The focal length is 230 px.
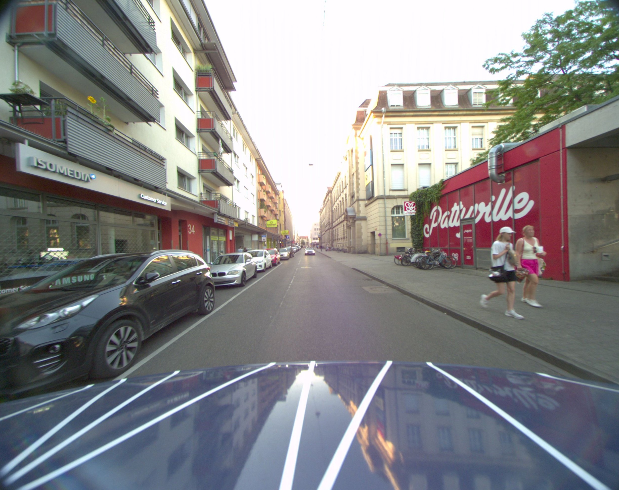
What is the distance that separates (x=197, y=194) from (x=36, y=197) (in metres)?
9.28

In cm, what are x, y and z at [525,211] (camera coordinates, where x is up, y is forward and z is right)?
(125, 838, 815)

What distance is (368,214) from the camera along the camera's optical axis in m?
32.1

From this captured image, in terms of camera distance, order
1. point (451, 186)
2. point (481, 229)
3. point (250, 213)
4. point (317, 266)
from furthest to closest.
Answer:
point (250, 213) > point (317, 266) > point (451, 186) > point (481, 229)

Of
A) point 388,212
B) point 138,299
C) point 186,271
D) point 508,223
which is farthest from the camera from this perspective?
point 388,212

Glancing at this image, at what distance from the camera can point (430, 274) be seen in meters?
10.9

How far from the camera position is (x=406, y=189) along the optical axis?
27.5m

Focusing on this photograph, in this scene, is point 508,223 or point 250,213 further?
point 250,213

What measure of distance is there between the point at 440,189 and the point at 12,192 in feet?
56.3

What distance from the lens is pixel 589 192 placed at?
6915 millimetres

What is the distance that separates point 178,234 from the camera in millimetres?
13093

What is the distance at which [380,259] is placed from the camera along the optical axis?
23.3 m

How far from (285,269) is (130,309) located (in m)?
13.1

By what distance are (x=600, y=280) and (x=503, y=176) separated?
4.72m

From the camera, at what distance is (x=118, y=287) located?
4399 millimetres

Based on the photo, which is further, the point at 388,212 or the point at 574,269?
the point at 388,212

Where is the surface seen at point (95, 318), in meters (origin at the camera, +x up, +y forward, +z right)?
(-0.91, 2.82, -2.63)

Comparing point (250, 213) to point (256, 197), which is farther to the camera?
point (256, 197)

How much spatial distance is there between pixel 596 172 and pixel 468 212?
4.52 meters

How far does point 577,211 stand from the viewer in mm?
6909

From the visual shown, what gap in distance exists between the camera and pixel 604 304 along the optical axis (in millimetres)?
5028

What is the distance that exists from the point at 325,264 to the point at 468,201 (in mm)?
11274

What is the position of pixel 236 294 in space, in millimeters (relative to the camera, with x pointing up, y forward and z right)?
(-1879, 8533, -2722)
